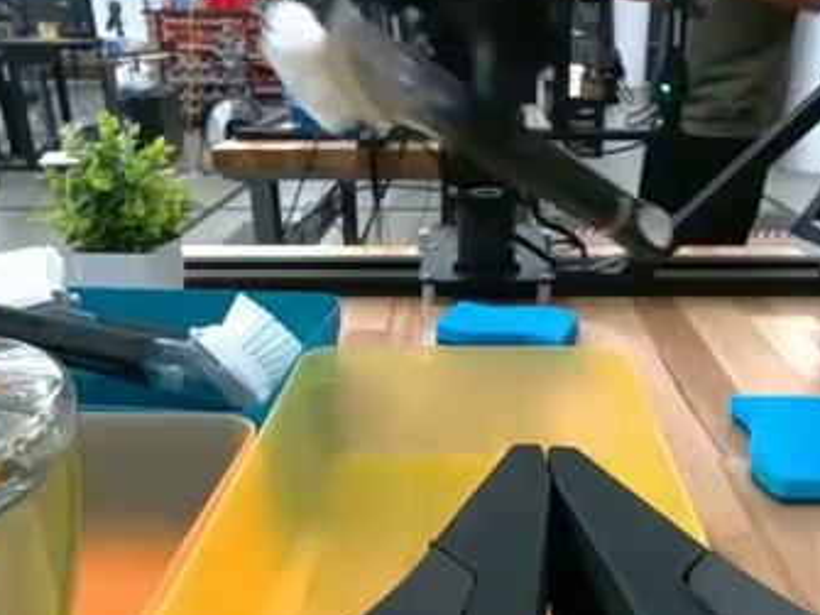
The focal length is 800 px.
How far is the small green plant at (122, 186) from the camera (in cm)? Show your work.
True size ≈ 10.0 cm
Opposite edges: (92, 251), (140, 149)
Apparent size = √((140 - 92)² + (251 - 149)²) = 113 px
Distance = focal length × true size / apparent size = 800 × 10.0 / 113 = 70.8 cm
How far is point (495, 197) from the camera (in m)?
0.75
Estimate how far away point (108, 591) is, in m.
0.38
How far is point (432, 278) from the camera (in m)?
0.79
